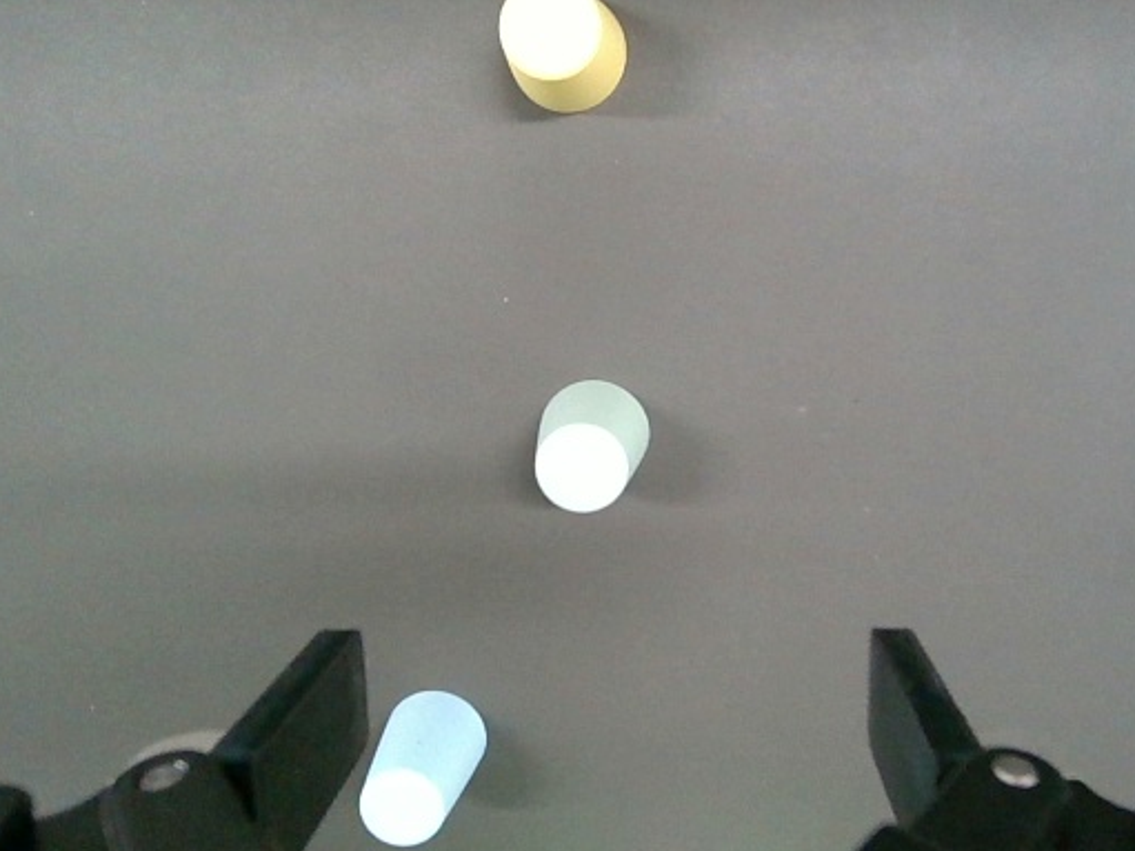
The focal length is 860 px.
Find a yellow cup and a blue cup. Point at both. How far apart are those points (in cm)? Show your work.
Yellow cup: pixel (558, 38), depth: about 47.2 cm
Blue cup: pixel (423, 769), depth: about 55.5 cm
Offset across the image: about 45.4 cm
Depth offset = 55.5 - 47.2 = 8.3 cm
Distance = sqrt(offset across the image^2 + depth offset^2) = sqrt(45.4^2 + 8.3^2) = 46.2 cm
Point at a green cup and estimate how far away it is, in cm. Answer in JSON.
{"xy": [589, 445], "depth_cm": 51.1}
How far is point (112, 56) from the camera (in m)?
0.560
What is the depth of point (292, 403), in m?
0.599
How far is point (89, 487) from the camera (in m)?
0.612
